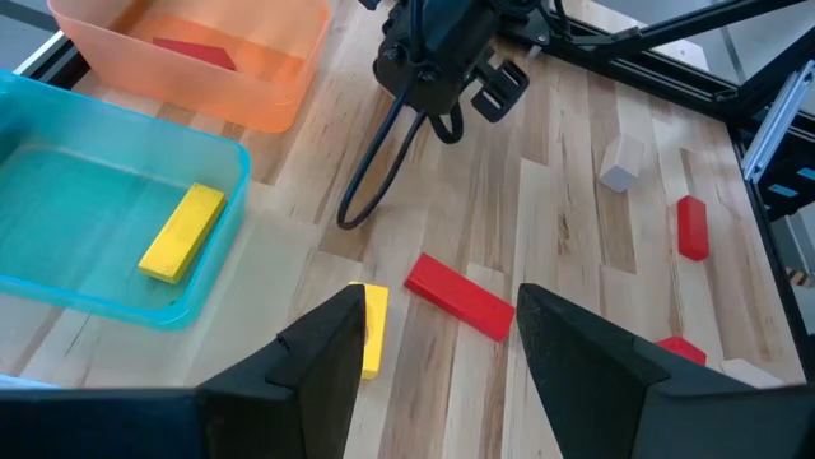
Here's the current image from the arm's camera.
For alignment with the yellow bar at pixel (168, 256), is a rightward move of the end effector required? Write 1 for yes and 0 for no. -> 0
how far left-right is the orange bin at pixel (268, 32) relative to the hand
Answer in a sentence. -> The left/right displacement of the orange bin relative to the tool tip is 15.8 cm to the left.
how far is the orange bin off the gripper line vertically in the hand cam
Answer in a sentence. -> Looking through the wrist camera, the vertical separation between the gripper's forward line and the orange bin is 10.5 cm up.
State the distance between the gripper fingertips and the red bar at pixel (434, 281). Answer in a sentence. -> The red bar at pixel (434, 281) lies roughly 22.1 cm from the fingertips.
how far ahead along the gripper direction is the orange bin
Answer in a sentence. -> Along where the gripper points, the separation between its tips and the orange bin is 36.8 cm.
